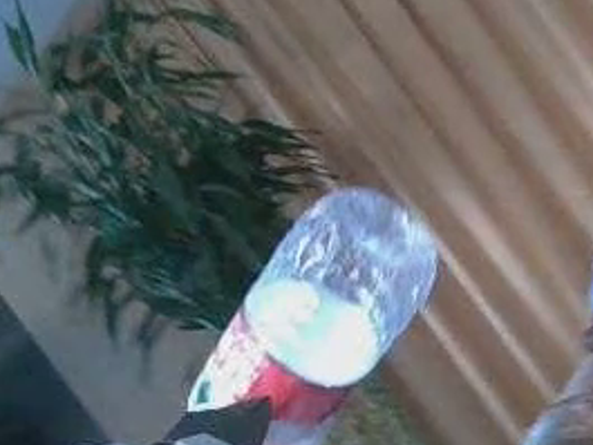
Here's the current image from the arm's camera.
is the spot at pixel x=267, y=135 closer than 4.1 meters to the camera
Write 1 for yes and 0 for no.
1

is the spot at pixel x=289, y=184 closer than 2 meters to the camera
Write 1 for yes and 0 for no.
0

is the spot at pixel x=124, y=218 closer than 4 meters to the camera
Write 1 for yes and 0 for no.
1

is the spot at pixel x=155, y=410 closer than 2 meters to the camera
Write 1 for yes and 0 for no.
0

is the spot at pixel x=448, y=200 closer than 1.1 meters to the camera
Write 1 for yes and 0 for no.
0

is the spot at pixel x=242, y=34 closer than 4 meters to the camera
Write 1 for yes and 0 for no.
1

